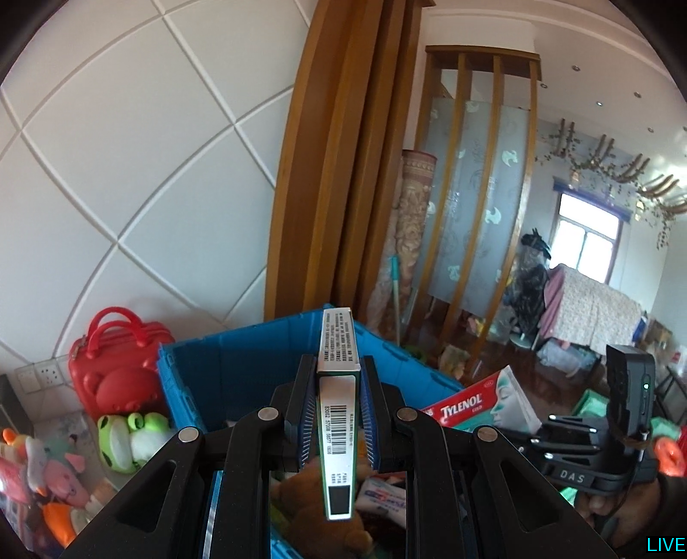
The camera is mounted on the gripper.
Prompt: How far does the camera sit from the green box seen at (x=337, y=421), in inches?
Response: ~4.0 in

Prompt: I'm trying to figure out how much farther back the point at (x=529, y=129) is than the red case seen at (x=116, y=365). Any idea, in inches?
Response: ~19.6 in

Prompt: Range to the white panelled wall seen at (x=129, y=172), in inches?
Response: ~16.4 in

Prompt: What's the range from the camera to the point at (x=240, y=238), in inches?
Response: ~29.1 in

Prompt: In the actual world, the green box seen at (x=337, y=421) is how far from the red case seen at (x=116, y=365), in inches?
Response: ~22.7 in

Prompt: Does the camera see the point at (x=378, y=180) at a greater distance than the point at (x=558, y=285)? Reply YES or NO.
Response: NO

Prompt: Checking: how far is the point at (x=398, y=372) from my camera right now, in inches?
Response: ~20.0 in

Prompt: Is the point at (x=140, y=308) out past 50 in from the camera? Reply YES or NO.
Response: NO

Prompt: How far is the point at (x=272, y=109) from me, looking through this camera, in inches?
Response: ~24.7 in

